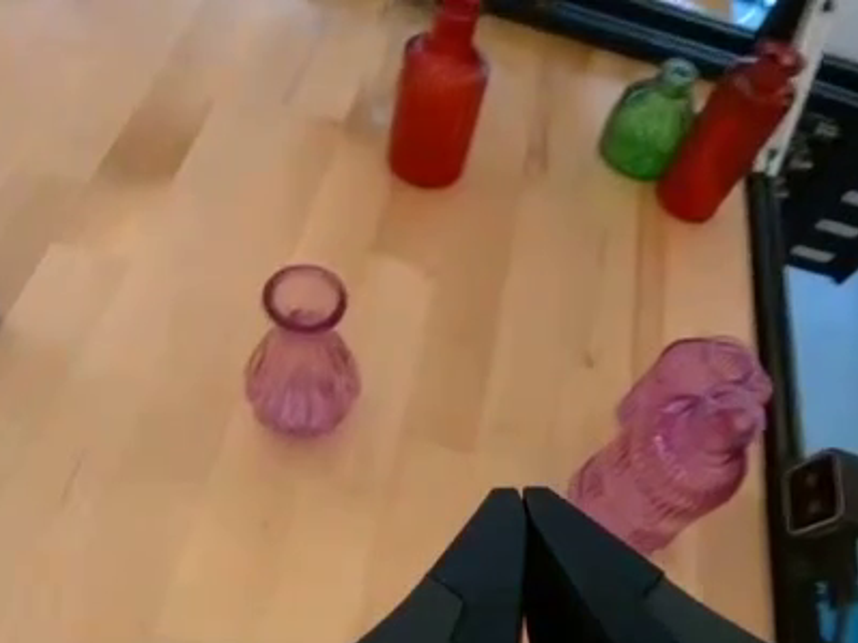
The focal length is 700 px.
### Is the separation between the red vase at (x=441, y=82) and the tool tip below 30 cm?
no

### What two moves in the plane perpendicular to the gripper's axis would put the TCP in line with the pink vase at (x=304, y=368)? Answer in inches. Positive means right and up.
(-3.3, -1.9)

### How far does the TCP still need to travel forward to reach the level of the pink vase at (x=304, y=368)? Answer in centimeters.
22.8

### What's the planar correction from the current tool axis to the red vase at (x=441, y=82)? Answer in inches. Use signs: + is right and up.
(-0.7, 3.6)

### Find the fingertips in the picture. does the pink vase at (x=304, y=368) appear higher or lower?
higher

